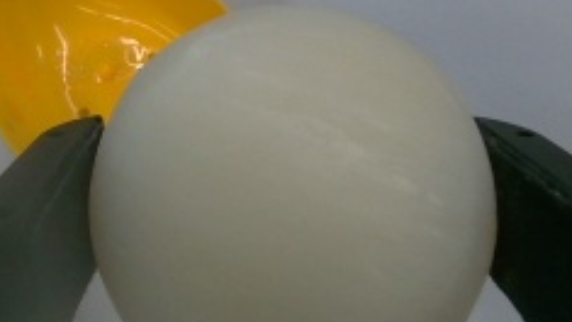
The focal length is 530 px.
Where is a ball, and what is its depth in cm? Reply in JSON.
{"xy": [293, 206], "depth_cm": 6.9}
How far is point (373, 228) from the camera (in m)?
0.068
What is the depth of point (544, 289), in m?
0.074
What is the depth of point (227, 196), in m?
0.070
